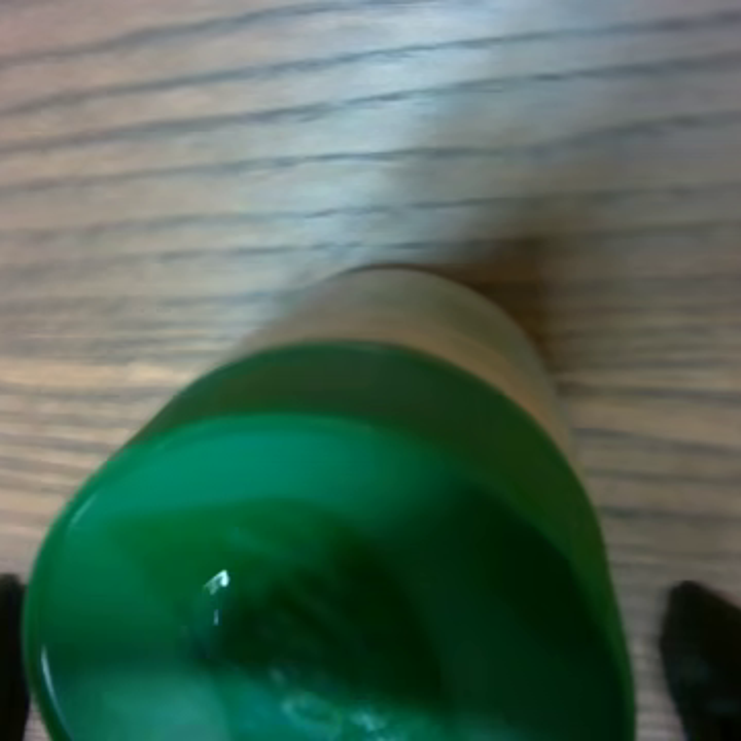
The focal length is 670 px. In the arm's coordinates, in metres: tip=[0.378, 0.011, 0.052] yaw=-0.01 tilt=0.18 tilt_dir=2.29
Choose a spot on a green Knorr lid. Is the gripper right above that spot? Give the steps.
Green Knorr lid: pixel (322, 569)
Spot straight below the gripper: (397, 444)
Gap right in the picture ≈ -0.001 m
Gap up in the picture ≈ 0.022 m (as if seen from straight overhead; perspective puts the point's pixel below the landing spot)
Picture right, in the arm's axes = (cos(yaw), sin(yaw)) = (cos(-0.01), sin(-0.01)) = (1.000, -0.010)
Picture up, in the arm's axes = (-sin(yaw), cos(yaw)) = (0.010, 1.000)
Move = gap right × picture right + gap up × picture up = -0.001 × (1.000, -0.010) + 0.022 × (0.010, 1.000) = (-0.001, 0.022) m
New position = tip + move = (0.378, 0.011) + (-0.001, 0.022) = (0.377, 0.033) m
Distance to move = √((-0.001)² + 0.022²) = 0.022 m
Lined up (within 0.02 m)? 0.022 ≥ 0.02, so no
